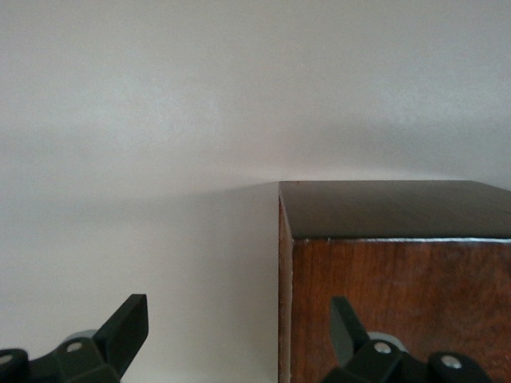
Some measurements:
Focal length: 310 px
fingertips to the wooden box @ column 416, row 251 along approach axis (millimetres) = 52
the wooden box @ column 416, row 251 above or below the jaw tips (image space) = above
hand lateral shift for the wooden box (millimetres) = 121 right
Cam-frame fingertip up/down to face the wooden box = up
